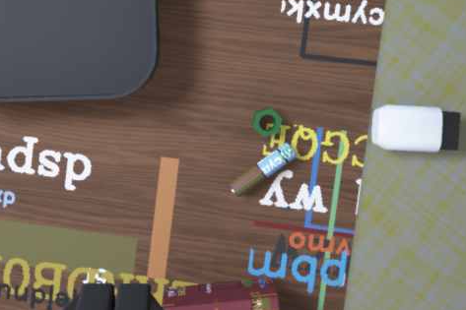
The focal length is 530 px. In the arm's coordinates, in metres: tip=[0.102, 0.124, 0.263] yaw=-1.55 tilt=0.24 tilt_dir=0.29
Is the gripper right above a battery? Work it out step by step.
Battery: pixel (262, 169)
Going straight down, the gripper lands at: (165, 161)
Gap right in the picture ≈ 0.060 m
Gap up in the picture ≈ -0.002 m
Picture right, in the arm's axes = (cos(yaw), sin(yaw)) = (cos(-1.55), sin(-1.55)) = (0.021, -1.000)
Picture up, in the arm's axes = (-sin(yaw), cos(yaw)) = (1.000, 0.021)
Move = gap right × picture right + gap up × picture up = 0.060 × (0.021, -1.000) + (-0.002) × (1.000, 0.021) = (-0.001, -0.060) m
Goal = tip + move = (0.102, 0.124) + (-0.001, -0.060) = (0.101, 0.064) m
Length of the move = √((-0.001)² + (-0.060)²) = 0.060 m
Lined up (within 0.02 m)? 0.060 ≥ 0.02, so no
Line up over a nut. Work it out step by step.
Nut: pixel (271, 130)
Going straight down, the gripper lands at: (165, 161)
Gap right in the picture ≈ 0.065 m
Gap up in the picture ≈ 0.022 m
Picture right, in the arm's axes = (cos(yaw), sin(yaw)) = (cos(-1.55), sin(-1.55)) = (0.021, -1.000)
Picture up, in the arm's axes = (-sin(yaw), cos(yaw)) = (1.000, 0.021)
Move = gap right × picture right + gap up × picture up = 0.065 × (0.021, -1.000) + 0.022 × (1.000, 0.021) = (0.023, -0.065) m
Goal = tip + move = (0.102, 0.124) + (0.023, -0.065) = (0.125, 0.059) m
Length of the move = √(0.023² + (-0.065)²) = 0.069 m
Lined up already (within 0.02 m)? 0.069 ≥ 0.02, so no
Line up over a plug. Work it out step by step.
Plug: pixel (415, 128)
Going straight down, the gripper lands at: (165, 161)
Gap right in the picture ≈ 0.149 m
Gap up in the picture ≈ 0.025 m
Picture right, in the arm's axes = (cos(yaw), sin(yaw)) = (cos(-1.55), sin(-1.55)) = (0.021, -1.000)
Picture up, in the arm's axes = (-sin(yaw), cos(yaw)) = (1.000, 0.021)
Move = gap right × picture right + gap up × picture up = 0.149 × (0.021, -1.000) + 0.025 × (1.000, 0.021) = (0.028, -0.148) m
Goal = tip + move = (0.102, 0.124) + (0.028, -0.148) = (0.130, -0.024) m
Length of the move = √(0.028² + (-0.148)²) = 0.151 m
Lined up already (within 0.02 m)? 0.151 ≥ 0.02, so no
